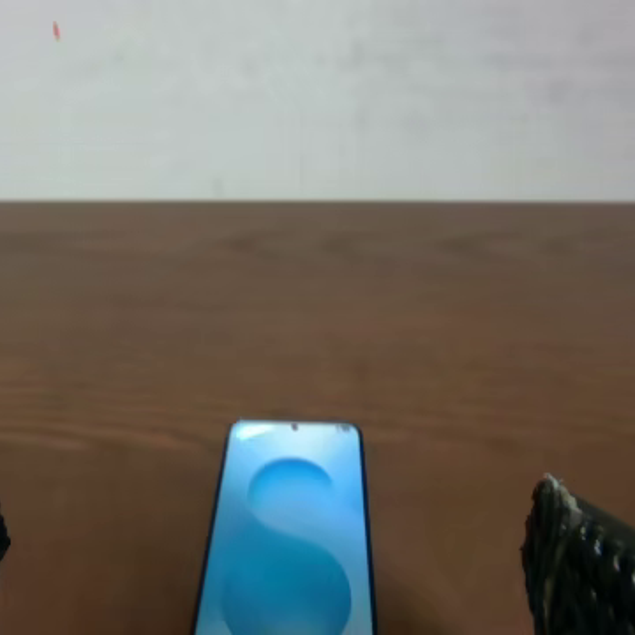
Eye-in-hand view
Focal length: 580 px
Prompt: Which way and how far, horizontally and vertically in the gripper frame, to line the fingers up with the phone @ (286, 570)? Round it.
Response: right: 1cm; down: 14cm

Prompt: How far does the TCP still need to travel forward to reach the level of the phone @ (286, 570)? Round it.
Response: around 10cm

